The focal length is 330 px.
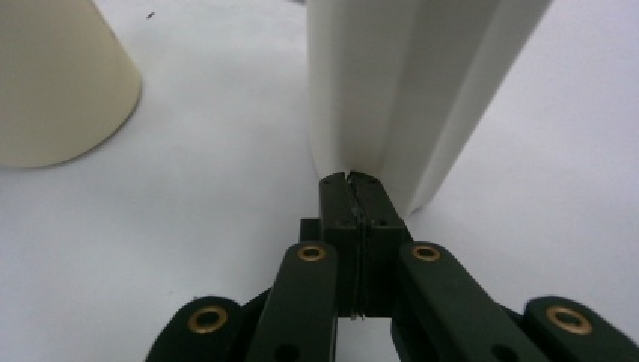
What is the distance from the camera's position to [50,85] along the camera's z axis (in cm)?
12.2

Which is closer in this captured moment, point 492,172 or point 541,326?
point 541,326

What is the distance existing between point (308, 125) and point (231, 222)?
0.057m

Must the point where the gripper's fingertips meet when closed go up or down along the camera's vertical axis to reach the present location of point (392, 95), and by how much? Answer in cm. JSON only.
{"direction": "up", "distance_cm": 2.9}

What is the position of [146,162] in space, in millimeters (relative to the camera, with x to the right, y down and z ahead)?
(-78, -8, 148)

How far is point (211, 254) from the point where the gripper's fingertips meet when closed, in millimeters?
57

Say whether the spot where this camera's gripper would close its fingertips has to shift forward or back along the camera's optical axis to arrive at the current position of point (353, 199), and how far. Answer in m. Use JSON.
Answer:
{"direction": "back", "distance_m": 0.022}

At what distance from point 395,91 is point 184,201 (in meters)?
0.098

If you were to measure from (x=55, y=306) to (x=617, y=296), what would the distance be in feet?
0.663

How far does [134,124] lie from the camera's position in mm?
159

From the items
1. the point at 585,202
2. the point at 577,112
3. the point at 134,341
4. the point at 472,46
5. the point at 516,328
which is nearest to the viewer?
the point at 516,328

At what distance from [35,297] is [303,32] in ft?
0.573

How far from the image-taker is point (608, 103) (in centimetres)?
15.8

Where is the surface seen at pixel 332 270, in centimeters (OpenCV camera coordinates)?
(0.3, 1.8, 6.6)

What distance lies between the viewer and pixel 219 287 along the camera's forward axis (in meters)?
0.121

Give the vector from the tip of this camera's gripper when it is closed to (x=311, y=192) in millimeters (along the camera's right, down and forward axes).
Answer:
(-12, -2, 26)

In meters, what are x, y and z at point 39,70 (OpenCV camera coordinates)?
(-0.100, -0.039, 0.116)

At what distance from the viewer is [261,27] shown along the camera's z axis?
0.629 ft

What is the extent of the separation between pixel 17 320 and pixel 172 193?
0.221 ft

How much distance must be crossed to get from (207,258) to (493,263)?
0.109 meters

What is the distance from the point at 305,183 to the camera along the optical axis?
0.462 feet

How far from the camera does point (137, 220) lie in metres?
0.134

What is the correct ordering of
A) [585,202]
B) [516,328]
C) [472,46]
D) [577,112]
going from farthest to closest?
[577,112], [585,202], [472,46], [516,328]

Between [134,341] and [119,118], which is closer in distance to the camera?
[134,341]

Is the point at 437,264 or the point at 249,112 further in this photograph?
the point at 249,112

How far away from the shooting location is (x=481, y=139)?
0.490 ft

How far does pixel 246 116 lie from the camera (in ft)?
0.523
